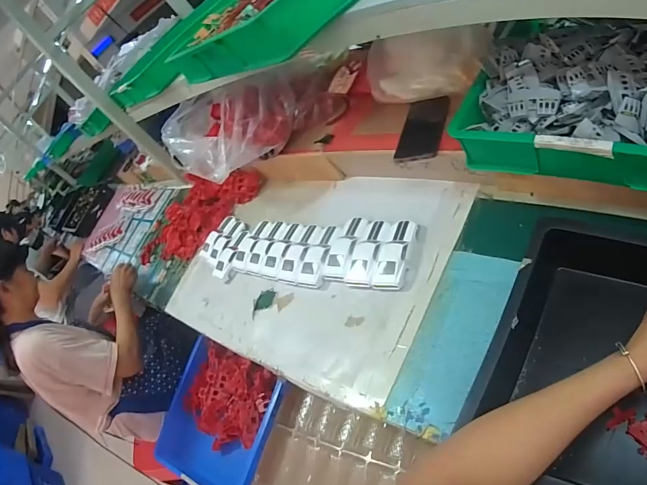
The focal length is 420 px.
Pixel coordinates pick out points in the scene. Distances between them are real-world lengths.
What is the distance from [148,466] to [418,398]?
3.565ft

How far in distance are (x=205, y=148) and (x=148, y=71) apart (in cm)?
25.6

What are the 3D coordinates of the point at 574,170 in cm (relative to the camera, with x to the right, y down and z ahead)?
(31.3, -10.1, 46.1)

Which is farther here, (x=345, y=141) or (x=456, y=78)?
(x=345, y=141)

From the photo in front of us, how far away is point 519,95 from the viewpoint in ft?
1.651

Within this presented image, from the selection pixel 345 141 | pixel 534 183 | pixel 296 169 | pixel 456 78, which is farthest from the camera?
pixel 296 169

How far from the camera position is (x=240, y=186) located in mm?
1059

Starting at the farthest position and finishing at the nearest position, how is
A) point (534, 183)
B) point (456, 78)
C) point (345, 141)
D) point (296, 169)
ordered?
point (296, 169) → point (345, 141) → point (456, 78) → point (534, 183)

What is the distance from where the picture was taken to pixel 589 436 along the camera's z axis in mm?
369

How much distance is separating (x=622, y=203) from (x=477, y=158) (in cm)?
23.6

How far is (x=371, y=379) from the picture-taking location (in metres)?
0.584

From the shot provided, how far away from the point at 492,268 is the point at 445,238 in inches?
4.02

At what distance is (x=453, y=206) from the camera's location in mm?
682

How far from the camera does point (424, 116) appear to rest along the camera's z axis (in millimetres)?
722

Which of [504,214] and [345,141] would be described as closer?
[504,214]

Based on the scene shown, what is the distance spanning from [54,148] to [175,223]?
4.656 ft

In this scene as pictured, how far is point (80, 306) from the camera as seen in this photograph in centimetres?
177.0

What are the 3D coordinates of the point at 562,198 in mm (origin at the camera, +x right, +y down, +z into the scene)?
(366, -79, 574)

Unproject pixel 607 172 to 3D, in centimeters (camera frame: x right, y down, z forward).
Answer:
(34.2, -9.8, 42.5)

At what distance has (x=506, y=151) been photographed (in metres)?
0.515

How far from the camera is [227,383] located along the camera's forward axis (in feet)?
3.458

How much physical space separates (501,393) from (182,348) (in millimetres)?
1020
